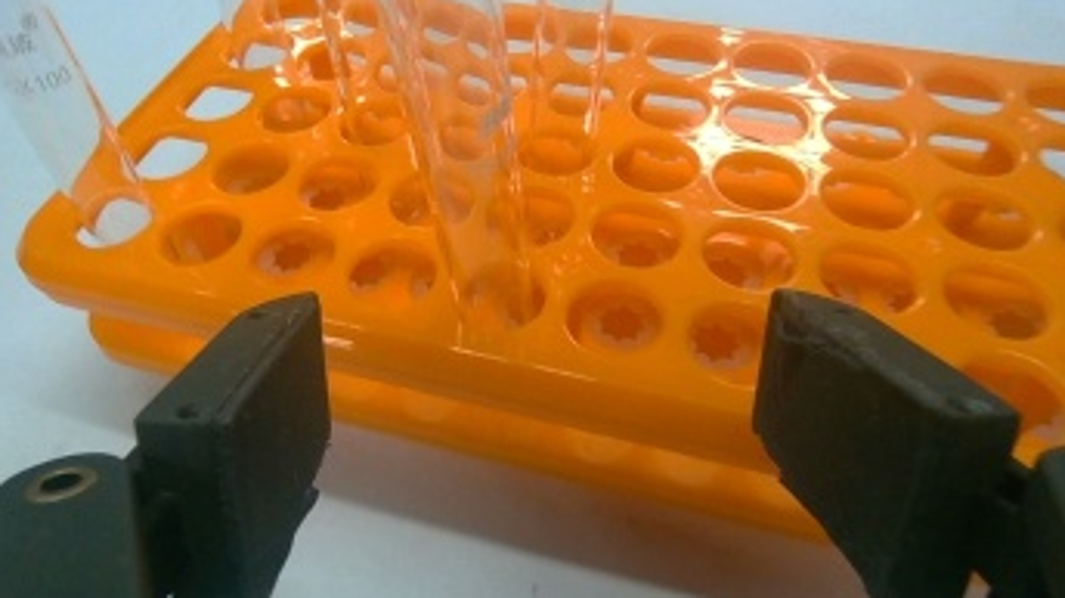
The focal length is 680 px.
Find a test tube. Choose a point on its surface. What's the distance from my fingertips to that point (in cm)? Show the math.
Where the fingertips would meet: pixel (547, 382), depth ≈ 11.2 cm
Test tube: pixel (69, 116), depth ≈ 12.5 cm
Ahead = object depth − fingertip depth = 12.5 − 11.2 = 1.3 cm
Right of the fingertips ≈ -8.8 cm
Down from the fingertips ≈ -4.9 cm
Total distance = √(ahead² + right² + down²) = √(1.3² + (-8.8)² + (-4.9)²) = 10.2 cm
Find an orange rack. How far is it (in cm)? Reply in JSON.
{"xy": [890, 178], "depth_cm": 14.4}
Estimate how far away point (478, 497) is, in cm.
15.9
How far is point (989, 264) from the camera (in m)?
0.129
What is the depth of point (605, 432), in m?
0.123
